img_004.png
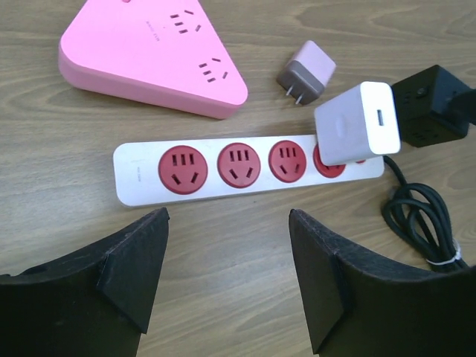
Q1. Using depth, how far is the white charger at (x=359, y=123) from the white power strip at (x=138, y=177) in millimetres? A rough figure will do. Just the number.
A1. 164

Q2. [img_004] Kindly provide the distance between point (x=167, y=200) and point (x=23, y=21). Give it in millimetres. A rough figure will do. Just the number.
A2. 168

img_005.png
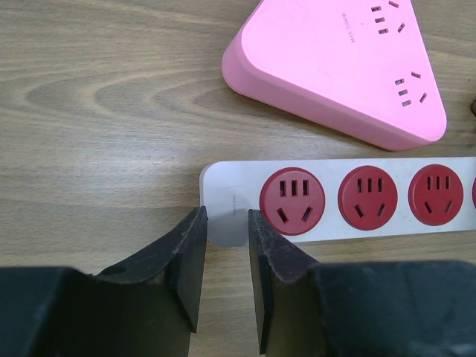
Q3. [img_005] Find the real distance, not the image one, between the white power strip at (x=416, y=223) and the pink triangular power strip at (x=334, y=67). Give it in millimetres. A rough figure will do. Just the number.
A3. 105

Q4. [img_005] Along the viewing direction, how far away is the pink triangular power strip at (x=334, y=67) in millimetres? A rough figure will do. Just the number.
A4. 146

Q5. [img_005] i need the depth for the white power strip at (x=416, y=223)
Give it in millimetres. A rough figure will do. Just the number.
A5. 173

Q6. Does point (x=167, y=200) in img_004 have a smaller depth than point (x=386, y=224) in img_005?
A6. no

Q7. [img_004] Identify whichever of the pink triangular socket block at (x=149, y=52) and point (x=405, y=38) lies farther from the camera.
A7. point (x=405, y=38)

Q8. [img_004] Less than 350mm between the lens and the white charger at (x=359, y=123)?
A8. yes

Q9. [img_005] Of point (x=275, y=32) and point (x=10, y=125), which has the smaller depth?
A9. point (x=275, y=32)

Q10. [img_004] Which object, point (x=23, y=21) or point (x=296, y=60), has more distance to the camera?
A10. point (x=296, y=60)

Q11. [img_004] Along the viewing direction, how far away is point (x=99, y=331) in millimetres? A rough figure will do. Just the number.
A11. 78

